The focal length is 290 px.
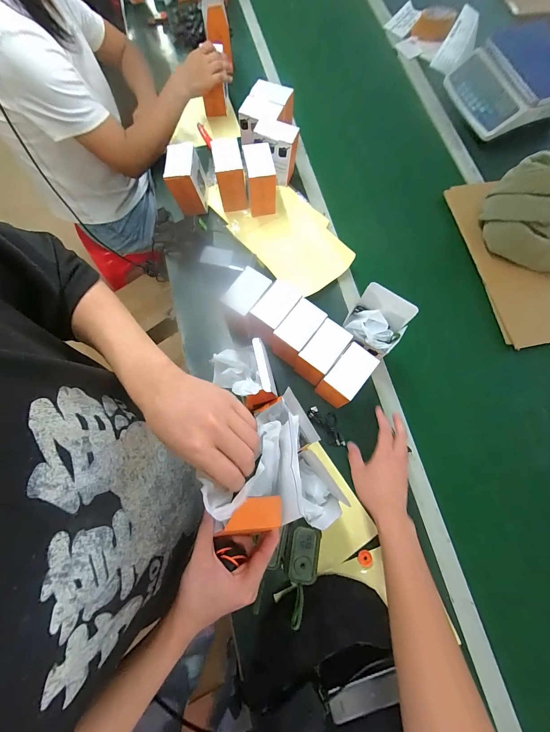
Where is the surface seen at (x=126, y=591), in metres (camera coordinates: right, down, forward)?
(-0.113, 0.172, 0.222)

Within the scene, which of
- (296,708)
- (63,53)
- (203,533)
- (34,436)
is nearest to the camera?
(34,436)

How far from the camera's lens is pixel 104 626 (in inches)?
7.96

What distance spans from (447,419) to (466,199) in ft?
1.99

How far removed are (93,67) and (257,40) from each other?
0.64 meters

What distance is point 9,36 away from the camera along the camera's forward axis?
0.53m

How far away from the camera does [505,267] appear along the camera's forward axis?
724mm

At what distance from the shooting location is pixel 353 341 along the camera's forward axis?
563mm

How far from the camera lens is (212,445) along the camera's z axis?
0.776 ft

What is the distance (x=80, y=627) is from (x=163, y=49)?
4.977ft

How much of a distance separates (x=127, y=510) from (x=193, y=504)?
11.1cm

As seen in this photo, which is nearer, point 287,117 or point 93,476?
point 93,476

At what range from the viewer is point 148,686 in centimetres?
27.9

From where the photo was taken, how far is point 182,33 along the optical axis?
0.95m

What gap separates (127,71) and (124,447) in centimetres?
105.8

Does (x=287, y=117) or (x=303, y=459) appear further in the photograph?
(x=287, y=117)

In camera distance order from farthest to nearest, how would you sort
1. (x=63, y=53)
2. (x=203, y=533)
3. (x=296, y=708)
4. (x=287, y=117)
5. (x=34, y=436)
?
1. (x=287, y=117)
2. (x=63, y=53)
3. (x=296, y=708)
4. (x=203, y=533)
5. (x=34, y=436)

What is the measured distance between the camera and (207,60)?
2.422 feet

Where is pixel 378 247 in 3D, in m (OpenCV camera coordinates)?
(0.428, -0.493, 1.207)

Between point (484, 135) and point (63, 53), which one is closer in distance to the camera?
point (63, 53)

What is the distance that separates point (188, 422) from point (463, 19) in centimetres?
142.4

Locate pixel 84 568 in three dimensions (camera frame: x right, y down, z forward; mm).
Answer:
(-128, 136, 195)

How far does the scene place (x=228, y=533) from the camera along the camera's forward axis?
347mm
